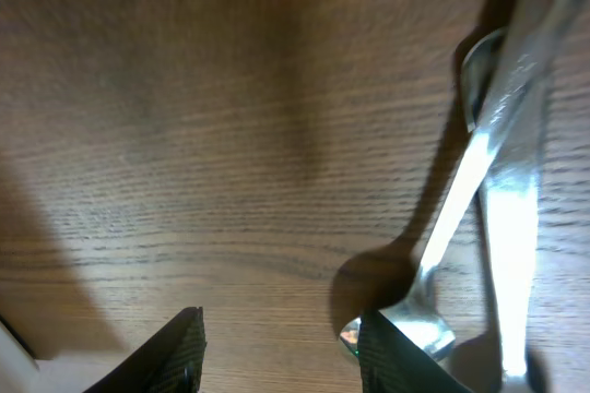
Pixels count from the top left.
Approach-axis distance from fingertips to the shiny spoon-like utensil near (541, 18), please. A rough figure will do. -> 2 centimetres
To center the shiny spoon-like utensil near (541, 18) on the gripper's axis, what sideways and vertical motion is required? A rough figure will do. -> 6 centimetres to the right; 7 centimetres up
